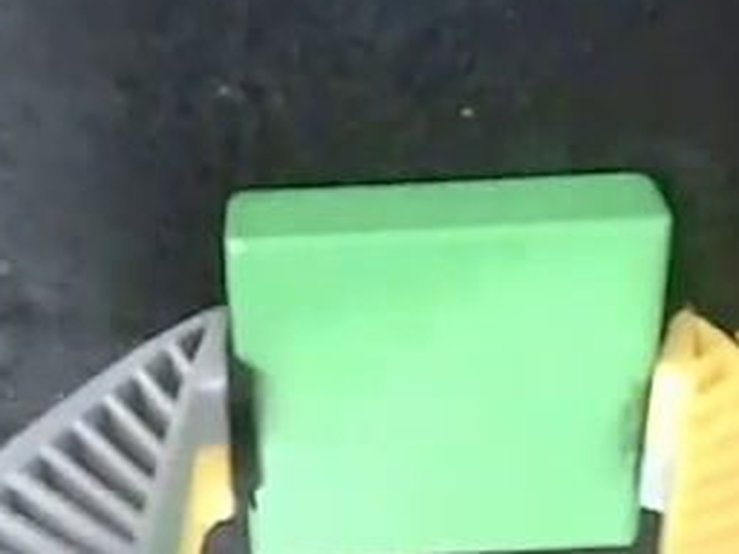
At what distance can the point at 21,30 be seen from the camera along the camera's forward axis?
10.1cm

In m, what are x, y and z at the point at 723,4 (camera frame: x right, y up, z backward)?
(0.028, 0.021, -0.102)

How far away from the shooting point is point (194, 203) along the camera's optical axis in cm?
11.0

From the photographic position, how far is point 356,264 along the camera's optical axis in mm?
108

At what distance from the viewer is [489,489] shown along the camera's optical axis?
0.12 m

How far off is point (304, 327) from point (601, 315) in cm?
2.5

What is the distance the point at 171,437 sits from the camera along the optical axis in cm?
10.4

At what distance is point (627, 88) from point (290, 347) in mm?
35

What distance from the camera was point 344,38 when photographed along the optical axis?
10.3 centimetres

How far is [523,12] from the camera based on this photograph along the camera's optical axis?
0.334ft

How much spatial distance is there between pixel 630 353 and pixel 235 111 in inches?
1.53

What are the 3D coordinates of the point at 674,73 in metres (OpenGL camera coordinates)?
(0.025, 0.016, -0.105)

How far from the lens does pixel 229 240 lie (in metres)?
0.11

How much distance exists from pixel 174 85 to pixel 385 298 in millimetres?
25

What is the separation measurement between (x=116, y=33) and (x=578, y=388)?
4.9cm

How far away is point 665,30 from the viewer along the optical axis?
103 mm

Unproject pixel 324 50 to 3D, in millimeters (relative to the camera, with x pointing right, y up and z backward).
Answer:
(-4, 18, -103)

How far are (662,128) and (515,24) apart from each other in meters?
0.02
